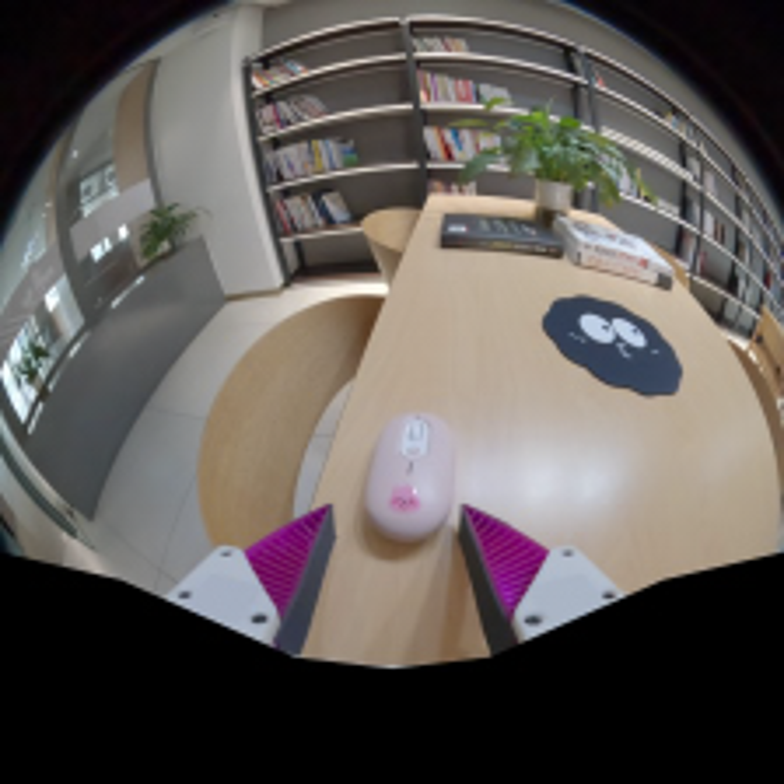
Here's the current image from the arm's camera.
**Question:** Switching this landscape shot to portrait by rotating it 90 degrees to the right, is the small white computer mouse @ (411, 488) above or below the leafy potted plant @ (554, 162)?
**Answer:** Above.

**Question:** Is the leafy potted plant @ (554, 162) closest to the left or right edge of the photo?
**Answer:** Right.

